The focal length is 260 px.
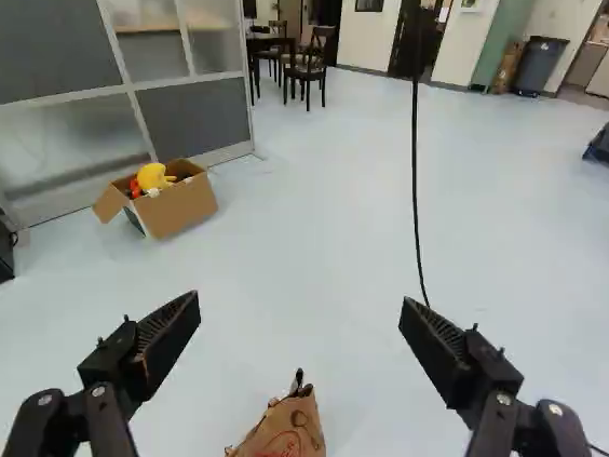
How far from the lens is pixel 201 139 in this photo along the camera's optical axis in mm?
2283

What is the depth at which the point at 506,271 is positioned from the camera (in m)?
1.45

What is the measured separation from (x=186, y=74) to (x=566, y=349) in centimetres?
273.0

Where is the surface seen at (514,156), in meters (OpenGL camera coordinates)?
(2.184, 0.754, -2.754)

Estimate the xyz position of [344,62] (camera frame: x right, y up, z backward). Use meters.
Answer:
(1.080, 4.507, -7.277)

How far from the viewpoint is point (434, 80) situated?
5.60 metres

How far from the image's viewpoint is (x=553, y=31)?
464.2cm

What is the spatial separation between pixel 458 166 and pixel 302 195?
5.203 ft

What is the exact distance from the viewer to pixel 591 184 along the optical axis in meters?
2.29

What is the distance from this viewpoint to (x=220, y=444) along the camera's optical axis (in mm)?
805

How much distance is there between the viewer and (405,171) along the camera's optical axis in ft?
8.13

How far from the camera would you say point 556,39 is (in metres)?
4.49

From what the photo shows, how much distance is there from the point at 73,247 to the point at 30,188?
551 millimetres

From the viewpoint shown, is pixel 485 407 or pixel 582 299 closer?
pixel 485 407

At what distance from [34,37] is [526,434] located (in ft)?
7.32

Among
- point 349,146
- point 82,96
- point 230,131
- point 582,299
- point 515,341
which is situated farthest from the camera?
point 349,146

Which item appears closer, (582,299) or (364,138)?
(582,299)

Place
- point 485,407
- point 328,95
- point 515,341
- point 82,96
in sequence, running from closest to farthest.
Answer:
point 485,407
point 515,341
point 82,96
point 328,95

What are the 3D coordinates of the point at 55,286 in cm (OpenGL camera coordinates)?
(-130.1, -30.3, -129.7)

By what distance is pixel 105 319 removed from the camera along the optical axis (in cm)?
116.0

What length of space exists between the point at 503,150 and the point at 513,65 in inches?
133.93

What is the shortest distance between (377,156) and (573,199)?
1.64m

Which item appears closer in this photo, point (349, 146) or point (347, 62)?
point (349, 146)
